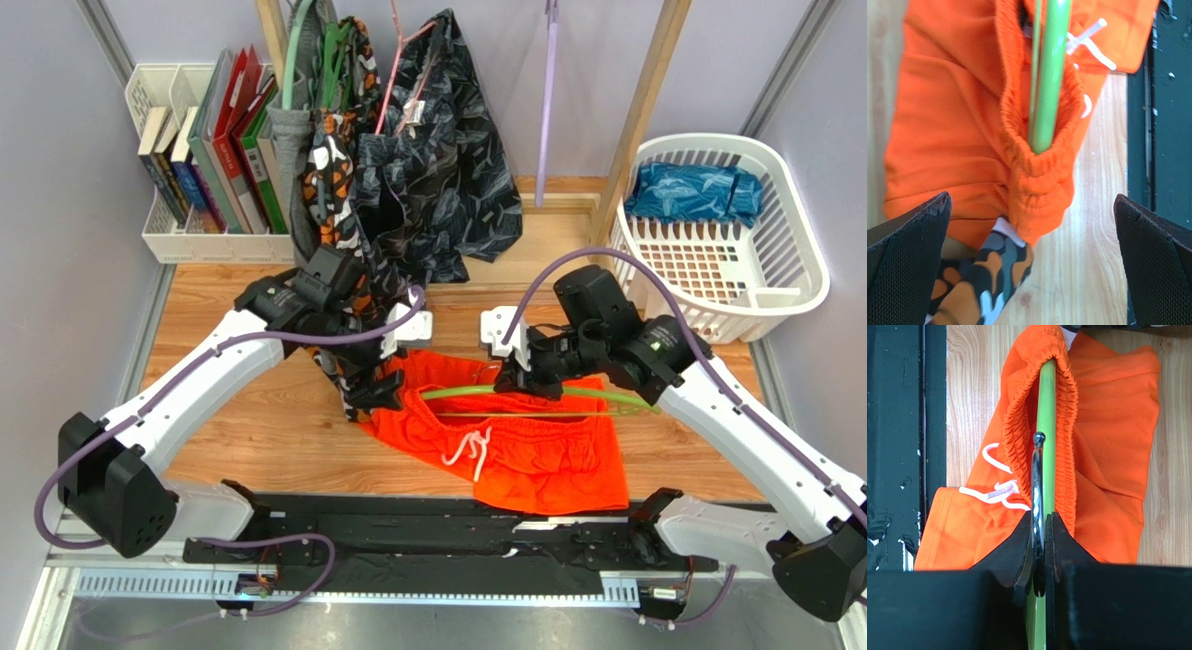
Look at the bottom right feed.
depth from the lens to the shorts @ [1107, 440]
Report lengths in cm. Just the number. 34.5
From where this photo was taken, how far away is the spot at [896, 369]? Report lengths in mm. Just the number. 350
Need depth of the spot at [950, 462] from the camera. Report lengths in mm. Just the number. 351
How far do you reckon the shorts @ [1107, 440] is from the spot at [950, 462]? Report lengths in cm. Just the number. 19.0
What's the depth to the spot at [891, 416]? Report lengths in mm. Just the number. 348
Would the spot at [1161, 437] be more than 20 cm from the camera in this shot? yes
